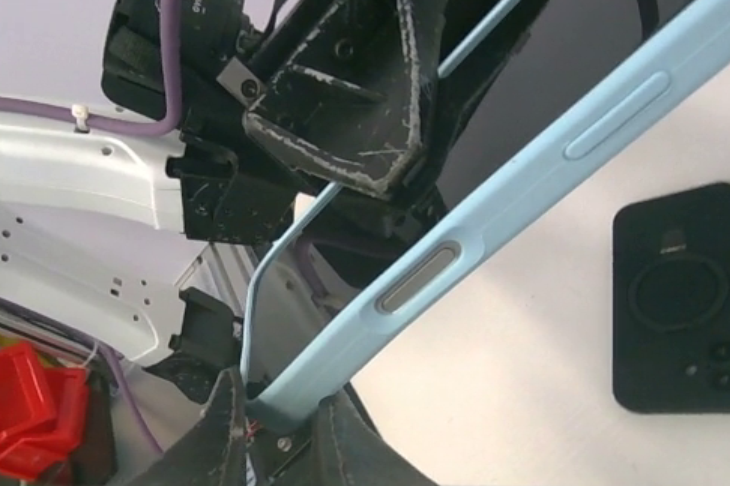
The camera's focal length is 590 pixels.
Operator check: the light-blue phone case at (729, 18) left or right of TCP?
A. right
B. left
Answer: A
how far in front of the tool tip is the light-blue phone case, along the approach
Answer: 1.0 cm
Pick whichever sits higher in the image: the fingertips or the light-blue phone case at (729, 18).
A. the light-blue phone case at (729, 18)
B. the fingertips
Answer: A
